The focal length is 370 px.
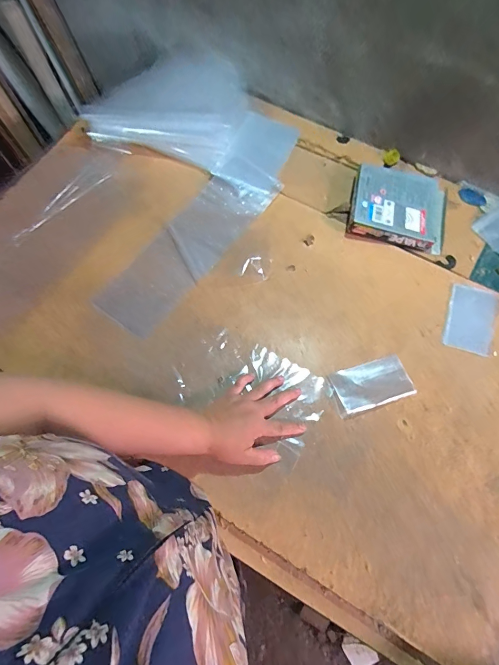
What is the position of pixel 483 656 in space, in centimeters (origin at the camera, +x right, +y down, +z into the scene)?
(26.0, 36.6, 39.6)

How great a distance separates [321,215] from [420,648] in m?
0.628

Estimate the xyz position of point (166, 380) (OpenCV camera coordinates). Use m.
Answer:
(-0.124, 0.074, 0.528)

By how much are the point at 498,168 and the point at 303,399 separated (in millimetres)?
496

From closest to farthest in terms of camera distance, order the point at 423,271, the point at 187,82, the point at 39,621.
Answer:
1. the point at 39,621
2. the point at 423,271
3. the point at 187,82

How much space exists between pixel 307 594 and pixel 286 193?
0.620m

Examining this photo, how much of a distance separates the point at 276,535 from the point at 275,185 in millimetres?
567

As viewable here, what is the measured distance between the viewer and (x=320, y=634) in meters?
1.032

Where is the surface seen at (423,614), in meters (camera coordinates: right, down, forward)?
(0.201, 0.332, 0.414)

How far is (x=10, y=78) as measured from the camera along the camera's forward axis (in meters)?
1.206

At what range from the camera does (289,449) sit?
0.490 meters

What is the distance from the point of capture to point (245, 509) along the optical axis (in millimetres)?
456

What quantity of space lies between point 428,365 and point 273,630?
3.079 feet

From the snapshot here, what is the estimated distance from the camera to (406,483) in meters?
0.478

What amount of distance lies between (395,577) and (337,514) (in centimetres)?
9.4

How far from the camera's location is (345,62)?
2.214 ft

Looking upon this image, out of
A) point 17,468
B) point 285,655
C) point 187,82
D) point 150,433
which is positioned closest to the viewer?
point 17,468

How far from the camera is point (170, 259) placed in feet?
2.046

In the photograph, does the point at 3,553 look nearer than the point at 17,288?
Yes

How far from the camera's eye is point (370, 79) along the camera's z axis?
0.671 m

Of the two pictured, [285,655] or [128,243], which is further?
[285,655]

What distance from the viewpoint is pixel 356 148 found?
2.469ft

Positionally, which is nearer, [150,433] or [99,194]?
[150,433]
